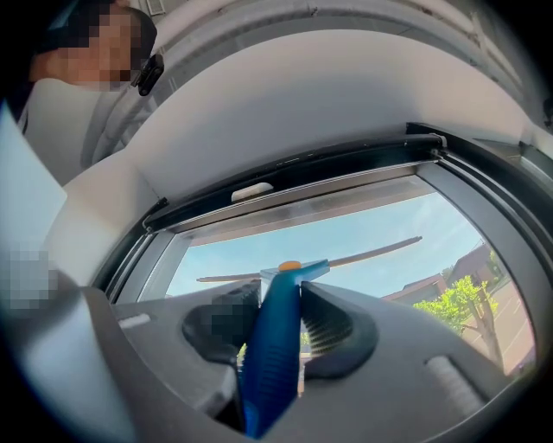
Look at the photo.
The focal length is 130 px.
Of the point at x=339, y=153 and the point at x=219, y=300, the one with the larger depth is the point at x=339, y=153.
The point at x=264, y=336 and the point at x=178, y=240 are 497 millimeters apart.
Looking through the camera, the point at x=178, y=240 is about 407 millimeters away.
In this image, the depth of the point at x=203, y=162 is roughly 324 millimeters.
